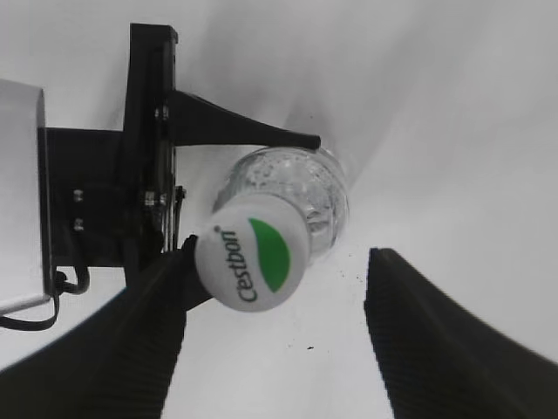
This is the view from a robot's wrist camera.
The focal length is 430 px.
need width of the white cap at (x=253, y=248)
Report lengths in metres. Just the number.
0.029
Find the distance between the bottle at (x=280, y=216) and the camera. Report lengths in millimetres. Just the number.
116
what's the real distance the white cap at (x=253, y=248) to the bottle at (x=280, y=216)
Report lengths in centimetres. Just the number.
1.1
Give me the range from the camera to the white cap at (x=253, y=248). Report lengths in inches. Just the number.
4.5
